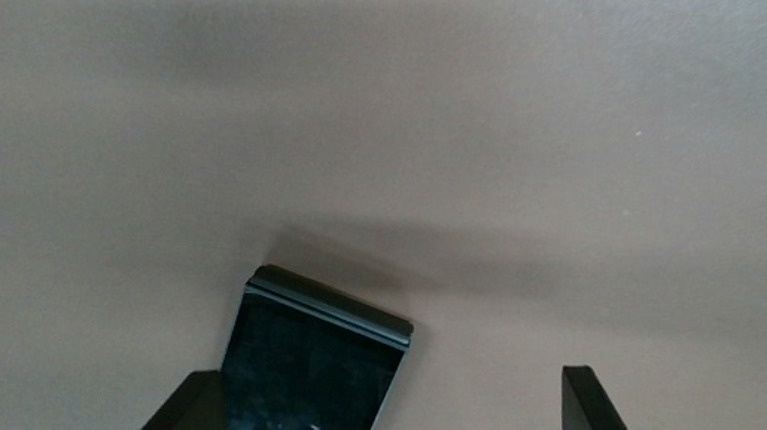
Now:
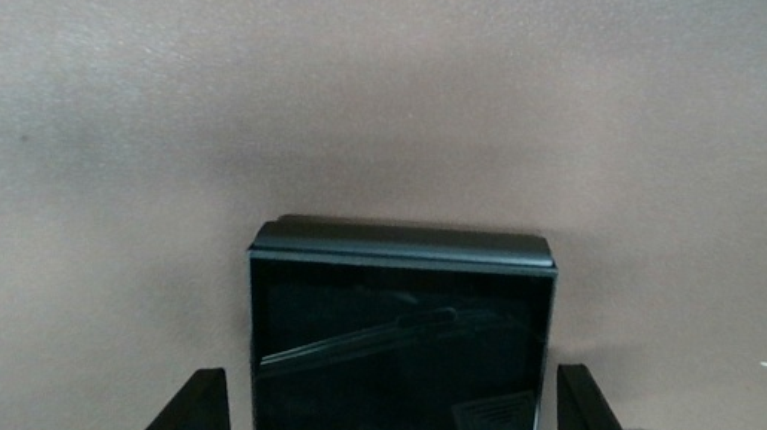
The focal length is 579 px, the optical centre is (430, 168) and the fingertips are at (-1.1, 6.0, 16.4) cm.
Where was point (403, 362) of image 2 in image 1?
[312, 367]
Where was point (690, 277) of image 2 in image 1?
[487, 372]
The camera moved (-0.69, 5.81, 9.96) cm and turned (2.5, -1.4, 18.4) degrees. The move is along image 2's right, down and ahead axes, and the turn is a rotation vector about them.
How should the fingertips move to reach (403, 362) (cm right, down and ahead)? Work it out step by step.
Same point in image 1: (312, 367)
Lens distortion: small
Corrected for the turn = (312, 367) rotated by (-2.5, 1.4, -18.4) degrees = (398, 420)
Parallax in y = 420 - 362 = 58 px
Pixels from centre = 420 - 168 = 252 px
Depth = (focal length * move down - pixels from centre * move ahead) / parallax = (579 * 5.81 - 252 * 9.96) / 58 = (3363.99 - 2509.92) / 58 = 854.07 / 58 = 14.7 cm
Right of the camera = (x - centre x) * depth / focal length = (403 - 430) * 14.7 / 579 = -0.7 cm
Down from the camera = (y - centre y) * depth / focal length = (362 - 168) * 14.7 / 579 = 4.9 cm
Offset = (right, down, depth) - fingertips = (-0.7, 4.9, 14.7) - (-1.1, 6.0, 16.4) = (0.4, -1.1, -1.7) cm
Would the fingertips close on that exact spot? maybe
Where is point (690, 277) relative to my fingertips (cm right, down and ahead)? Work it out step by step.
Same point in image 1: (487, 372)
Lens distortion: small
Corrected for the turn = (487, 372) rotated by (-2.5, 1.4, -18.4) degrees = (569, 370)
Parallax in x = 569 - 690 = -121 px
Pixels from centre = 569 - 430 = 139 px
Depth = (focal length * move right - pixels from centre * move ahead) / parallax = (579 * (-0.69) - 139 * 9.96) / (-121) = (-399.51 - 1384.44) / (-121) = -1783.95 / (-121) = 14.7 cm
Right of the camera = (x - centre x) * depth / focal length = (690 - 430) * 14.7 / 579 = 6.6 cm
Down from the camera = (y - centre y) * depth / focal length = (277 - 168) * 14.7 / 579 = 2.8 cm
Offset = (right, down, depth) - fingertips = (6.6, 2.8, 14.7) - (-1.1, 6.0, 16.4) = (7.7, -3.2, -1.7) cm
Would the fingertips close on that exact spot? no
